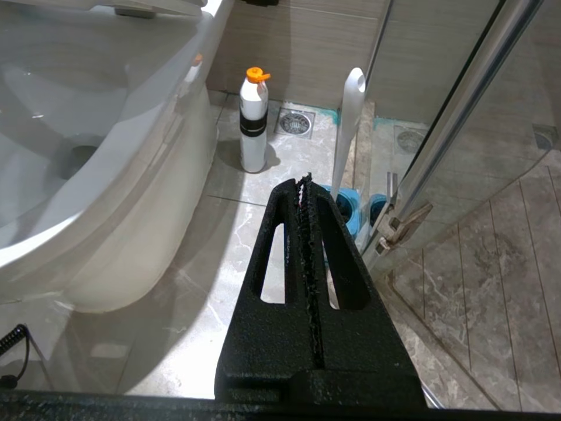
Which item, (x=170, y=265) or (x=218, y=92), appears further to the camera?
(x=218, y=92)

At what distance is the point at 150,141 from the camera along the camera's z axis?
0.443 meters

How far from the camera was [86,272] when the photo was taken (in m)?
0.506

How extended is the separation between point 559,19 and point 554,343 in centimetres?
63.8

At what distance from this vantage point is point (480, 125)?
341 mm

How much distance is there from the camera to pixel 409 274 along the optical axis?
76.3cm

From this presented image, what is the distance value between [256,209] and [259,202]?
0.81 inches

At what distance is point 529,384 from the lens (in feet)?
2.170

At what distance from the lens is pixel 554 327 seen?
724 mm

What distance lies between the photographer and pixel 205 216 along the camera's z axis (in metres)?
0.809

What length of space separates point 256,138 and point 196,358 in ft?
1.477

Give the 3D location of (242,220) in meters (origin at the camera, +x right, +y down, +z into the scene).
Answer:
(-0.088, 0.022, 0.815)

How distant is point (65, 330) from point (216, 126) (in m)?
0.547

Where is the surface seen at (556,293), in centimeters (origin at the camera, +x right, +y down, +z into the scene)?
(53.5, 16.1, 76.5)

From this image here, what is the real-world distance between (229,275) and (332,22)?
598 mm

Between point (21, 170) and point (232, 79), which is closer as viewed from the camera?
point (21, 170)

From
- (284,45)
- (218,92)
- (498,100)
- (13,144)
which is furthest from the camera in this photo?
(218,92)

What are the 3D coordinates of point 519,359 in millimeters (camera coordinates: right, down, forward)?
(416, 262, 684)

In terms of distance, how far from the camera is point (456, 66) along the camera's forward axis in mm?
351

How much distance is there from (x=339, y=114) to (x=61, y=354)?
2.759ft

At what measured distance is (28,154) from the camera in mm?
588

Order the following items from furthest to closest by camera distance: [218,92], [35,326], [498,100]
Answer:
[218,92], [35,326], [498,100]

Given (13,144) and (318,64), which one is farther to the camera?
(318,64)
